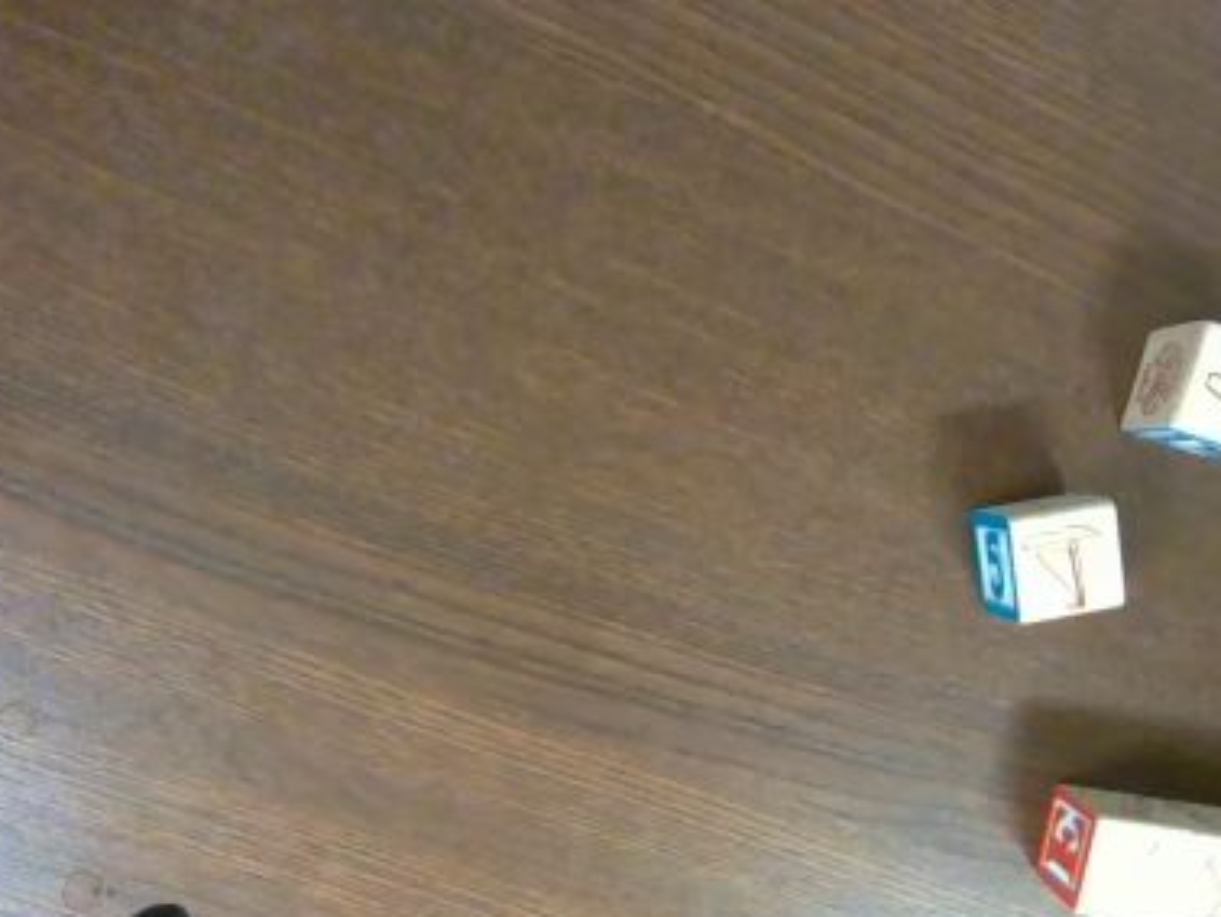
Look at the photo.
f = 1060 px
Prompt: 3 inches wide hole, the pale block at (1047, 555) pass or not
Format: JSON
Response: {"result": true}

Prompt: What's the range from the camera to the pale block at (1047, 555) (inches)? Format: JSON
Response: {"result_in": 11.2}

